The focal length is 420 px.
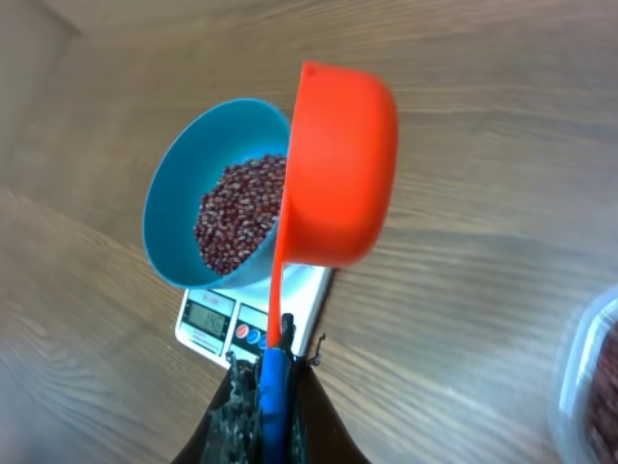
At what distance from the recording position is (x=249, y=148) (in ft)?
1.329

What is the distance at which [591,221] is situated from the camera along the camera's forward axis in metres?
0.292

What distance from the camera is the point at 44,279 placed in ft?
2.085

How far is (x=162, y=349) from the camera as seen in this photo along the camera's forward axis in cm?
45.2

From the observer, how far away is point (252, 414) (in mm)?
67

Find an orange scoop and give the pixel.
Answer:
[345,147]

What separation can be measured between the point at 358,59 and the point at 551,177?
23.1 centimetres

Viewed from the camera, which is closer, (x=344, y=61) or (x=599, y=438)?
(x=599, y=438)

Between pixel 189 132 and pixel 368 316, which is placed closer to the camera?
pixel 368 316

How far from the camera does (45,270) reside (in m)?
0.642

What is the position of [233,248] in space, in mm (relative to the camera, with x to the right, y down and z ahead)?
(-68, 14, 371)

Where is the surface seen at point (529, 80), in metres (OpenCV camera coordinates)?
(0.177, -0.122, 0.345)

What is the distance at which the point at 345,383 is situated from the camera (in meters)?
0.339

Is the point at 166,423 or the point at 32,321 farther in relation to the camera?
the point at 32,321

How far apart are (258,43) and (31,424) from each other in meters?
0.592

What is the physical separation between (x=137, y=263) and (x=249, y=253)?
0.238 metres

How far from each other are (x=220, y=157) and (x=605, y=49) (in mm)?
328

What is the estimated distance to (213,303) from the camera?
412mm
